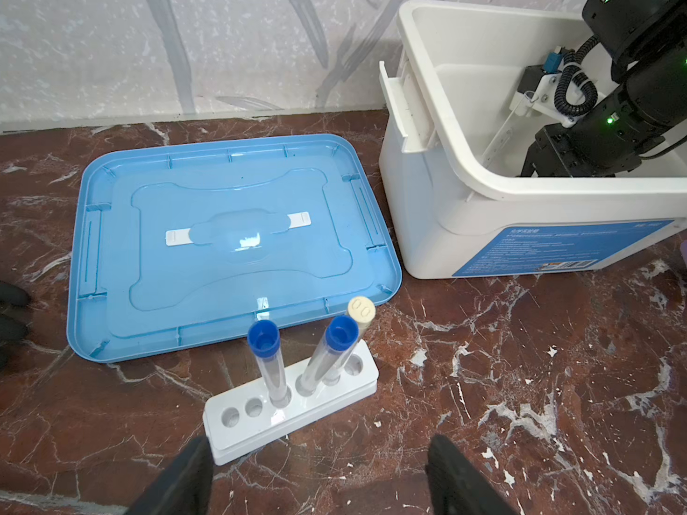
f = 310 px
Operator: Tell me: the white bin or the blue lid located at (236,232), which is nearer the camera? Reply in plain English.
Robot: Closer: the white bin
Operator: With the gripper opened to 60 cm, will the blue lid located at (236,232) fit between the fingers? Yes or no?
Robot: Yes
